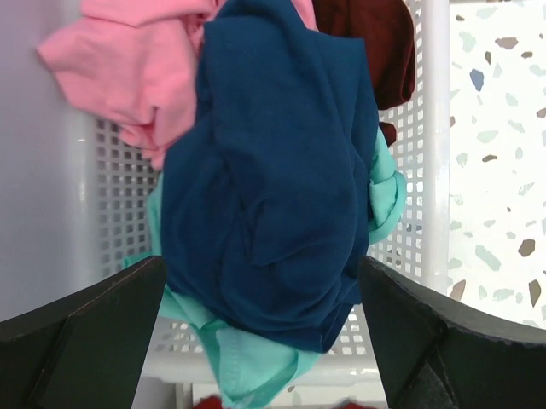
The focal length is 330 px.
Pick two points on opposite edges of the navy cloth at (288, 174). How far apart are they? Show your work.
Real size ~ 15.6 cm
Edge pixels: (165, 164), (368, 181)
Apparent size = sqrt((368 - 165)**2 + (181 - 164)**2) = 204 px
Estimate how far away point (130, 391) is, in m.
0.11
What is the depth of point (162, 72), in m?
0.24
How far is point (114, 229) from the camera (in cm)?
26.5
